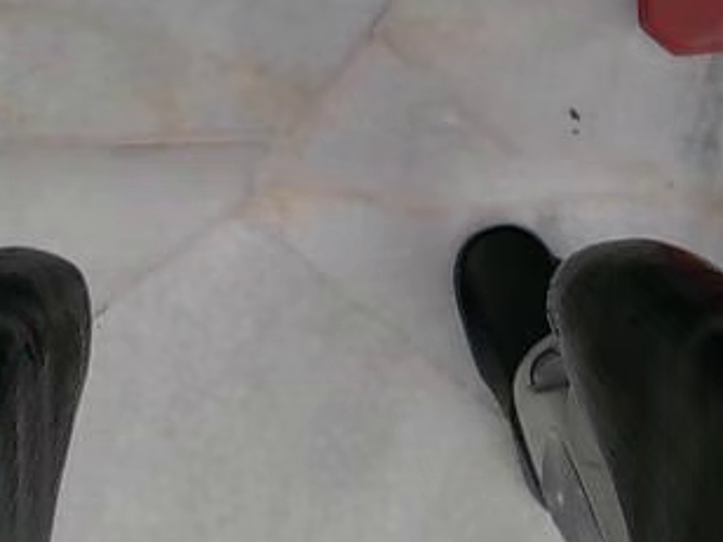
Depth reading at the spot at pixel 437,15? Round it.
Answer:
63 centimeters
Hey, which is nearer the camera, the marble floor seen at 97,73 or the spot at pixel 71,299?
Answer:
the spot at pixel 71,299
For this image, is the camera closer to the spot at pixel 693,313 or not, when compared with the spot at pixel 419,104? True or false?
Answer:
true
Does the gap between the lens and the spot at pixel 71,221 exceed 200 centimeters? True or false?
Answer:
false
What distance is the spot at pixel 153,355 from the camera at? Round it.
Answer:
66 centimeters
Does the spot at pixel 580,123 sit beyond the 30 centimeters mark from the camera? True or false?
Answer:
true
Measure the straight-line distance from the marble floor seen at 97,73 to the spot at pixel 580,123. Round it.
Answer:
33 centimeters
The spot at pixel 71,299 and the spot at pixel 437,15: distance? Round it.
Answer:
57 centimeters
